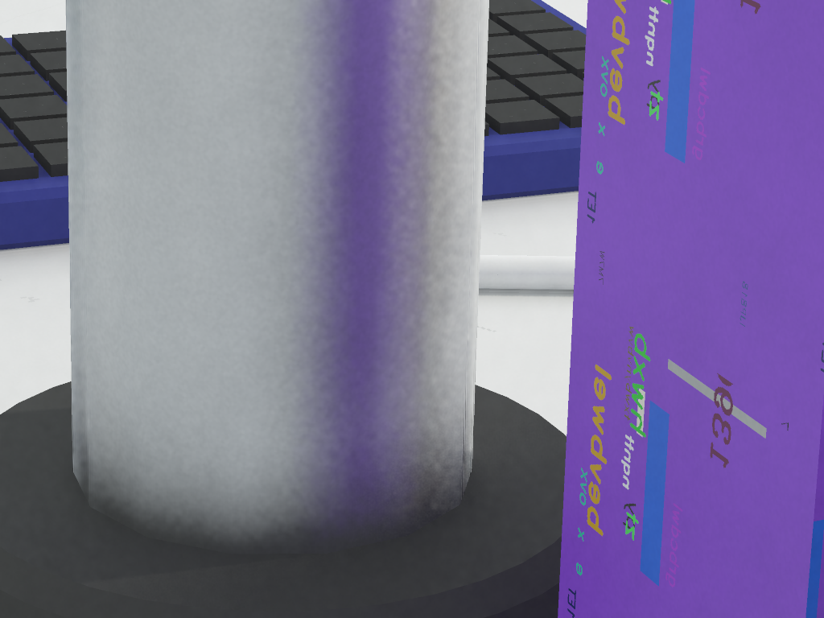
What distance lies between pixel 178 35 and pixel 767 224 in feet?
0.399

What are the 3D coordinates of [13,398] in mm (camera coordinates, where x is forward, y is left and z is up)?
(614, 81, -18)

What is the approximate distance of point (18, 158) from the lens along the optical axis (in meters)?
0.706

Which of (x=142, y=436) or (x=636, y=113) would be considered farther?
(x=142, y=436)

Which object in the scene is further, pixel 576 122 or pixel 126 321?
pixel 576 122

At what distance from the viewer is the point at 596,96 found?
38.6cm

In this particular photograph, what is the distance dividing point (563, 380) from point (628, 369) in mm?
243

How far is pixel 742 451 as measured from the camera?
14.31 inches

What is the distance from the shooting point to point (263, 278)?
1.482 ft

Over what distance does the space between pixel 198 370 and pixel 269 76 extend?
0.049m

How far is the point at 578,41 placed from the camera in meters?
0.813

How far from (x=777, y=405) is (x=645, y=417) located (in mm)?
34

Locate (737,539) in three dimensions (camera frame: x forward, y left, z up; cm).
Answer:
(36.7, -4.0, -2.8)

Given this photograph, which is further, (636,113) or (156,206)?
(156,206)

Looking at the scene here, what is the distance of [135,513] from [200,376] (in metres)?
0.028

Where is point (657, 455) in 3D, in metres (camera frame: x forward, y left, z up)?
(0.384, -0.031, -0.019)

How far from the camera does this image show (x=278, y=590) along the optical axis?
1.497 feet

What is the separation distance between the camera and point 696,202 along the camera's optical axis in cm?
36.6

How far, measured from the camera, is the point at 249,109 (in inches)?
17.40

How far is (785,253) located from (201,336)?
0.434 ft

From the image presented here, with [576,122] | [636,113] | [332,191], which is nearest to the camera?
[636,113]

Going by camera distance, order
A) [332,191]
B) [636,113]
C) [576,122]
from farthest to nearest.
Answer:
[576,122]
[332,191]
[636,113]

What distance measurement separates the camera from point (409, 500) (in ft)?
1.553
